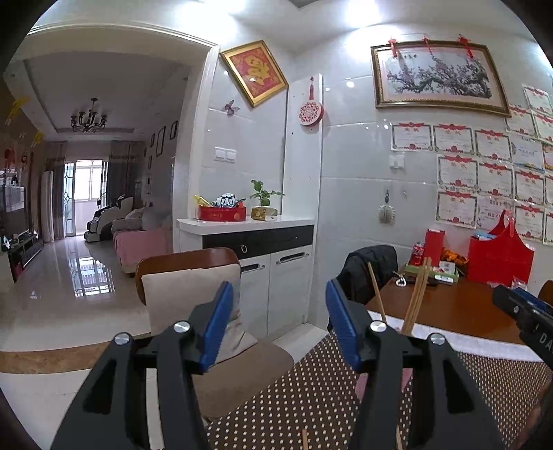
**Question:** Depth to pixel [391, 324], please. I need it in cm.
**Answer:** 46.2 cm.

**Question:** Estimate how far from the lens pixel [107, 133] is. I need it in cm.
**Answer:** 337.6 cm.

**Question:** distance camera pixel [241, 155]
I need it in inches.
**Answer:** 55.5 in.

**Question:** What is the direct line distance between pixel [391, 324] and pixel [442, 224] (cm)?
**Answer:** 88.3 cm.

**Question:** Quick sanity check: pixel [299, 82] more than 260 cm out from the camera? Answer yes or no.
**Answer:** No.

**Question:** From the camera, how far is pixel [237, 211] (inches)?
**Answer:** 45.0 in.

